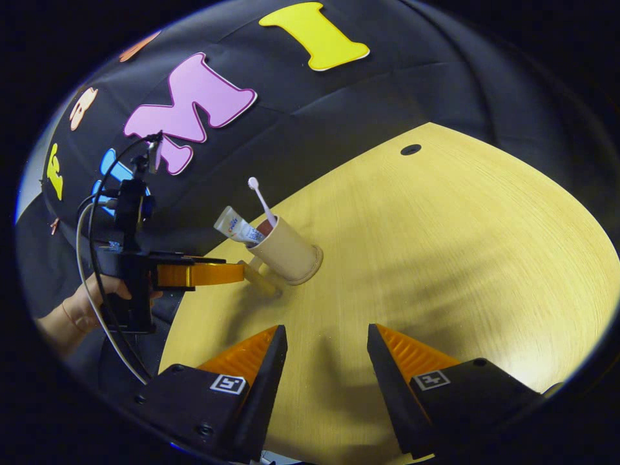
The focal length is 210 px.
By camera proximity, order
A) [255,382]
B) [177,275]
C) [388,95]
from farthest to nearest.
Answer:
[388,95] > [177,275] > [255,382]

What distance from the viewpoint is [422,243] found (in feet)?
0.75

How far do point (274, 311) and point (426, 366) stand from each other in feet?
0.92

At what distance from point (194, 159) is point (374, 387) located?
0.68 metres

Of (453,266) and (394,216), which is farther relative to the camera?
(394,216)

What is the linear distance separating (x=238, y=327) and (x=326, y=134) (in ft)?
1.86

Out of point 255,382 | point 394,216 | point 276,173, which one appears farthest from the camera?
point 276,173

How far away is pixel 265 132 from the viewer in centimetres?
48.5

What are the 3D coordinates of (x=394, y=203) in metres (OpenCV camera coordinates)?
(0.139, -0.054, 0.316)

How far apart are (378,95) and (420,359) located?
605mm

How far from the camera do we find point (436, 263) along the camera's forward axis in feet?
0.65

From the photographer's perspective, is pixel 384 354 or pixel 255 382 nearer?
pixel 255 382

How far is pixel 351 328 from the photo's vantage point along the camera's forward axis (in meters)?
0.21

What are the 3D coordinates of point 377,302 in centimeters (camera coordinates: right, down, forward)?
(7.6, 9.0, 21.3)

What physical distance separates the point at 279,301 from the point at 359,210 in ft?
0.76

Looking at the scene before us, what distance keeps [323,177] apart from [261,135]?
231 millimetres

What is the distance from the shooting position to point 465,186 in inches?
9.20

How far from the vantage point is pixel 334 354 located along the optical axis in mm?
194

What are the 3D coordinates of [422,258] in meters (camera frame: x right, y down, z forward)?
(0.131, 0.034, 0.215)

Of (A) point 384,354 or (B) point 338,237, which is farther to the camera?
(B) point 338,237

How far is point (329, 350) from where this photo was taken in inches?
8.01

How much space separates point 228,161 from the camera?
533 mm

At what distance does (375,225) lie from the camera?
31.0cm
